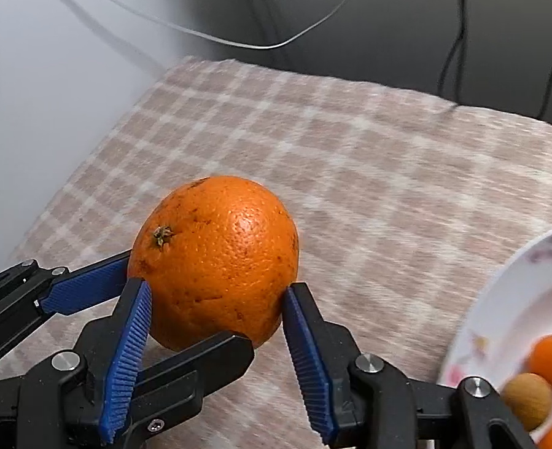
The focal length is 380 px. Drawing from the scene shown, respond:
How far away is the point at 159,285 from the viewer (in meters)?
0.123

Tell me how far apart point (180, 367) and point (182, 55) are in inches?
16.96

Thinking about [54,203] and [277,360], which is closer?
[277,360]

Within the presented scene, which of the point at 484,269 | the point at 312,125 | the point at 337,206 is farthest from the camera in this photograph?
the point at 312,125

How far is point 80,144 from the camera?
1.215 feet

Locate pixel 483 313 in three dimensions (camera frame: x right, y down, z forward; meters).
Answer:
(0.098, 0.042, 0.154)

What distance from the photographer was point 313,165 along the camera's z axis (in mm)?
275

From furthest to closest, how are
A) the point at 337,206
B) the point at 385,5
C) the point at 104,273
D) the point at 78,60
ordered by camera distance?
the point at 385,5
the point at 78,60
the point at 337,206
the point at 104,273

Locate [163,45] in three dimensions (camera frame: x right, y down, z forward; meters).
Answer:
(-0.132, -0.217, 0.409)

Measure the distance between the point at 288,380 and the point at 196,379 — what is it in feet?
0.351

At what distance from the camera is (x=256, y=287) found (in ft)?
0.395

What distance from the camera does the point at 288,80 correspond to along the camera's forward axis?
34.0 cm

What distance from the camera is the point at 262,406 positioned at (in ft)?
0.626

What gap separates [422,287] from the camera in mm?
203

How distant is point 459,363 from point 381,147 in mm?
166

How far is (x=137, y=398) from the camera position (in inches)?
3.67

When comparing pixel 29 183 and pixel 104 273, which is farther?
pixel 29 183

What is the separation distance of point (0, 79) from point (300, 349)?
1.175ft

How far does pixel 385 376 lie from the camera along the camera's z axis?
0.079 metres

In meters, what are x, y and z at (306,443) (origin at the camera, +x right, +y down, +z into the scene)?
(0.020, 0.113, 0.173)

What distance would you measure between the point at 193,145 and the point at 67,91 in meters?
0.157

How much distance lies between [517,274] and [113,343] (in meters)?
0.175

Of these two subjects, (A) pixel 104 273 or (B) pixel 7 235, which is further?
(B) pixel 7 235
